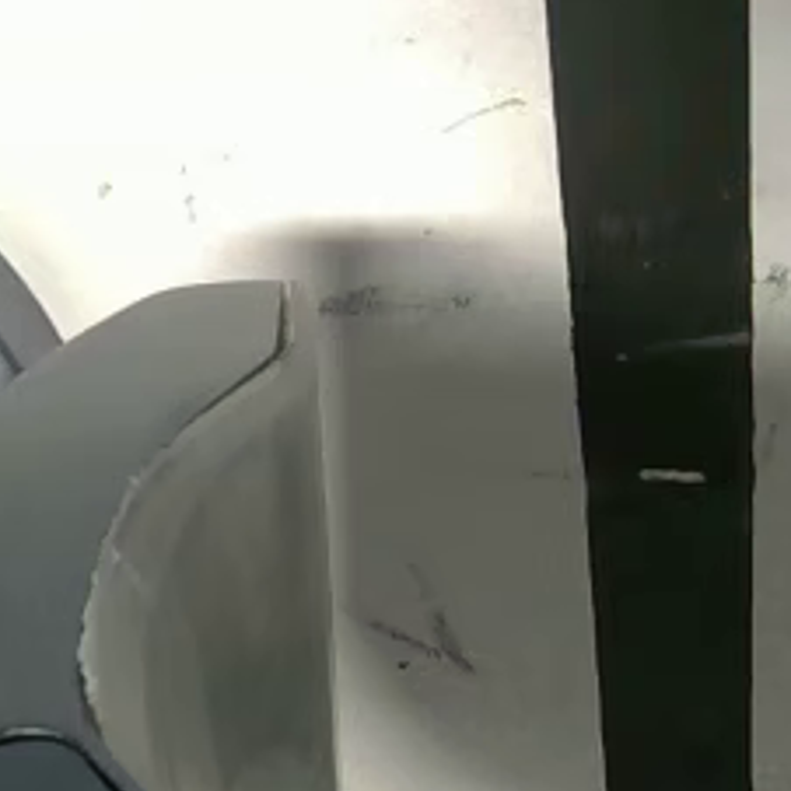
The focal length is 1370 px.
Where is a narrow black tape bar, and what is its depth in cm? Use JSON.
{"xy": [659, 285], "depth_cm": 15.4}
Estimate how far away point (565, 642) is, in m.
0.184
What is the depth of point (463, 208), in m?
0.155
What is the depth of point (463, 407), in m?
0.169
